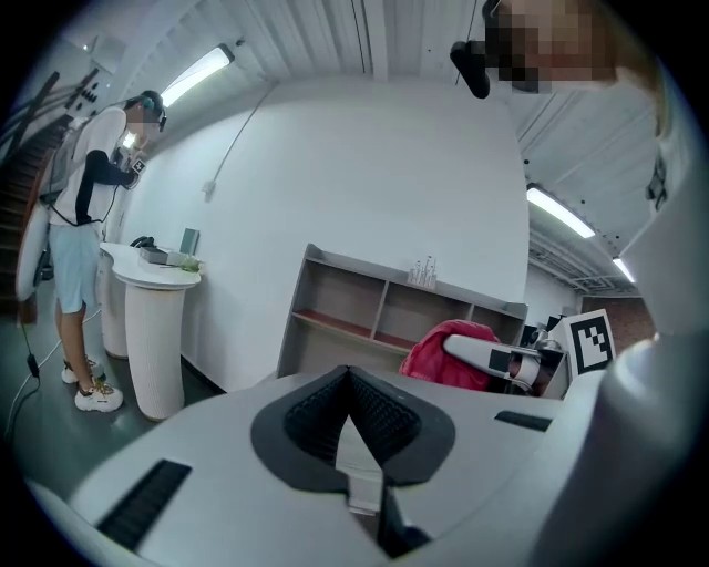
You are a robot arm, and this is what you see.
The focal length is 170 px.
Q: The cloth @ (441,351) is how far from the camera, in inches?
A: Approx. 6.7 inches.
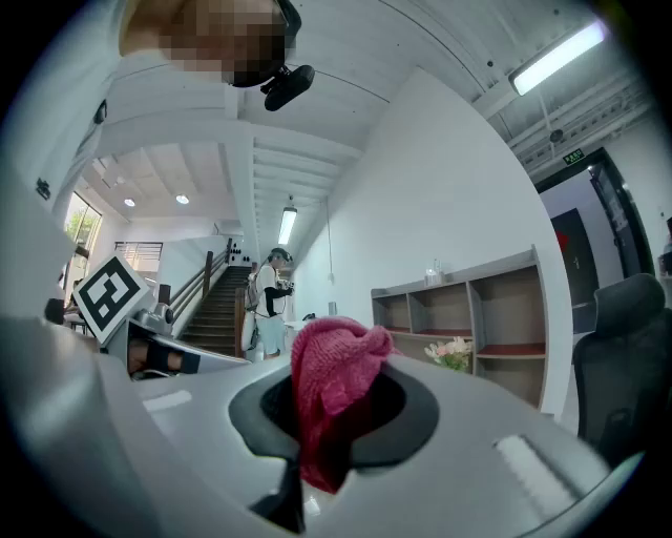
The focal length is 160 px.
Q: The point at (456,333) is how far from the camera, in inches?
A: Approx. 22.2 inches.
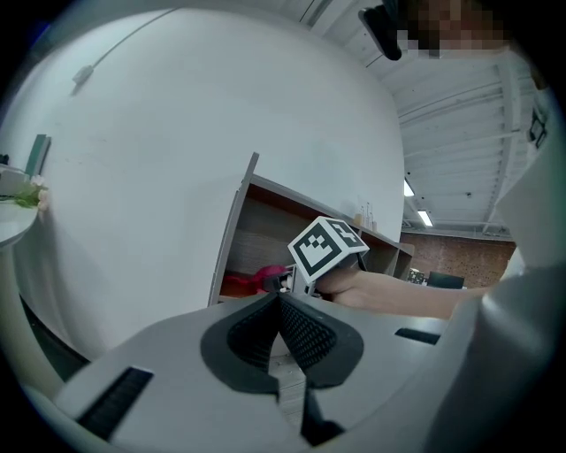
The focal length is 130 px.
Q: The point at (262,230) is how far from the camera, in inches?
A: Approx. 14.3 inches.
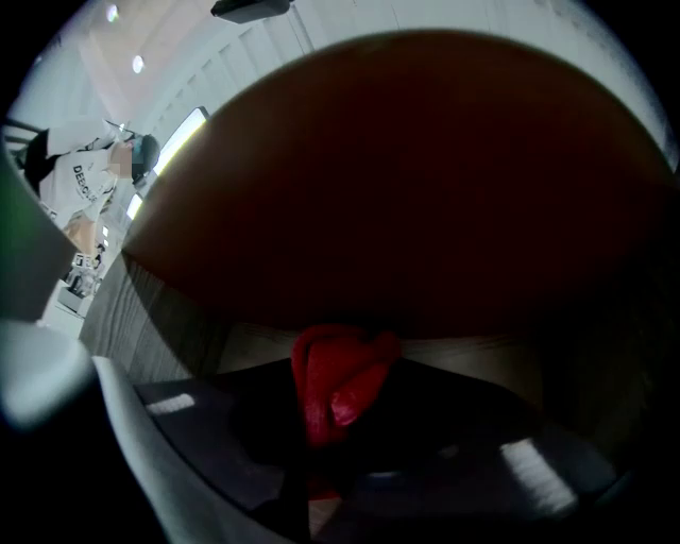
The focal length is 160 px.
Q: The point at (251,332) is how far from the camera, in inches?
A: Approx. 5.7 inches.
